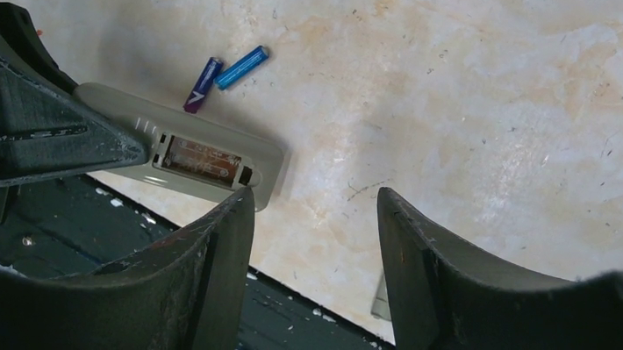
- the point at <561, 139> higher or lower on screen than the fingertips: Higher
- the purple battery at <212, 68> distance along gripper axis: 12.8 centimetres
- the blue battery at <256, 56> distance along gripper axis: 12.6 centimetres
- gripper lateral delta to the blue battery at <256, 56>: Left by 4.2 centimetres
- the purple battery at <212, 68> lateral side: Left
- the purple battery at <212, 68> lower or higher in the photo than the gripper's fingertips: Higher
